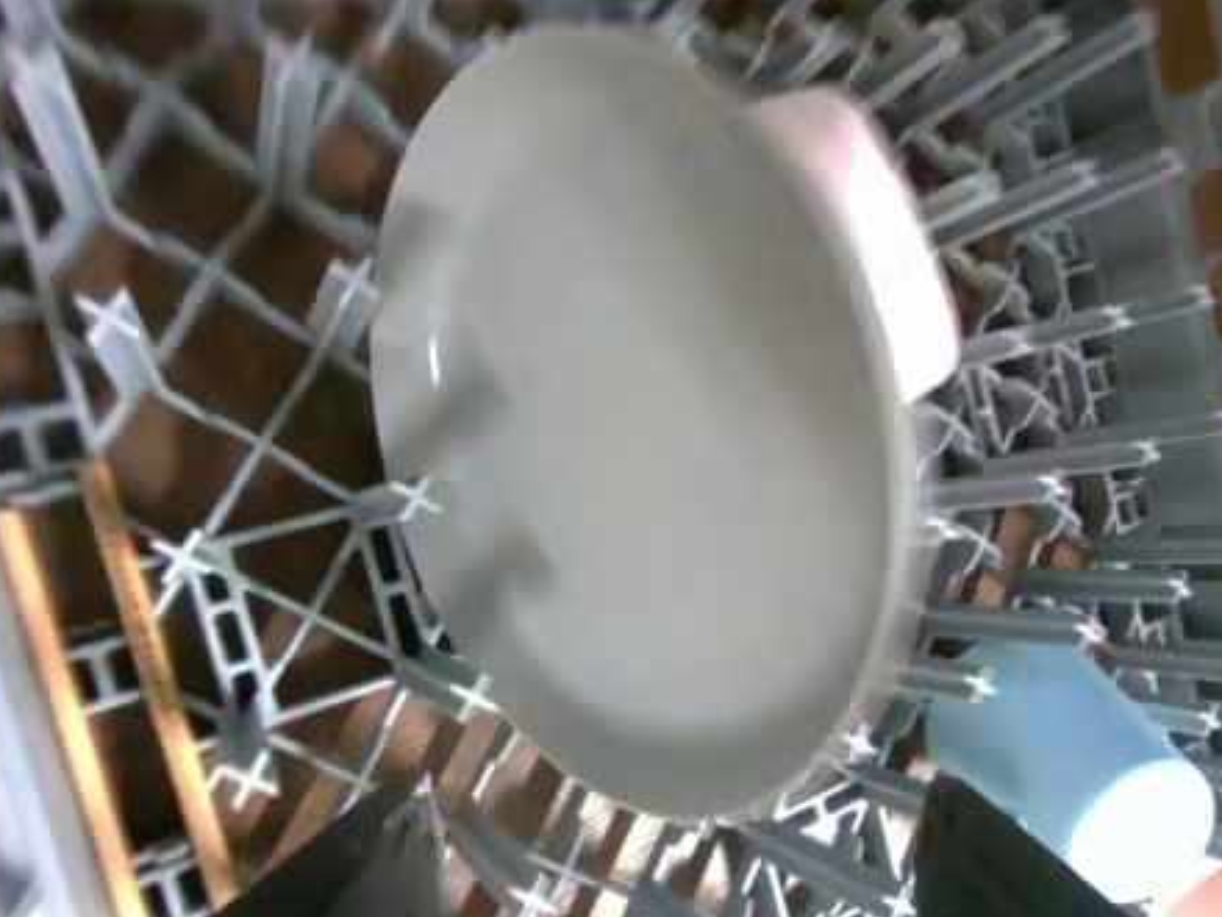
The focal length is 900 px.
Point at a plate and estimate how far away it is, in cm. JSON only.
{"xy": [648, 409], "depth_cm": 22.9}
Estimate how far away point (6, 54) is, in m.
0.252
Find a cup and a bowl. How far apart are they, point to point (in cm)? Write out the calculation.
Cup: pixel (1076, 785), depth ≈ 30.5 cm
Bowl: pixel (879, 218), depth ≈ 24.9 cm
Gap in the image plane ≈ 19.3 cm
Depth gap = 30.5 - 24.9 = 5.6 cm
Straight-line distance = sqrt(gap in the image plane^2 + depth gap^2) = sqrt(19.3^2 + 5.6^2) = 20.1 cm
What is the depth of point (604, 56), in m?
0.193
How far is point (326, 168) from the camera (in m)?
0.292
